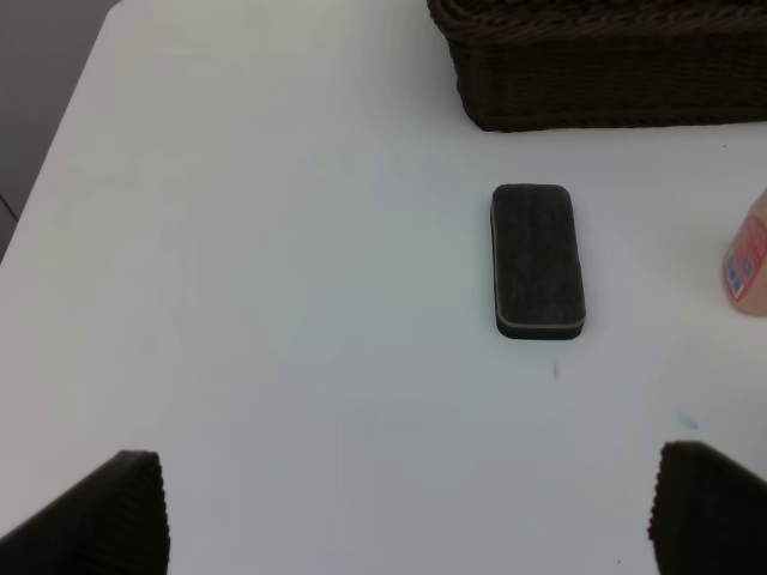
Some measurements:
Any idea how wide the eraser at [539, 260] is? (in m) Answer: ~0.052 metres
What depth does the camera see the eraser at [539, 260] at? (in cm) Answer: ~43.8 centimetres
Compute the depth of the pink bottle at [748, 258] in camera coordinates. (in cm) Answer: ~41.0 centimetres
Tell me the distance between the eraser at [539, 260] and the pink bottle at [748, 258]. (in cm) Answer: ~11.3 centimetres
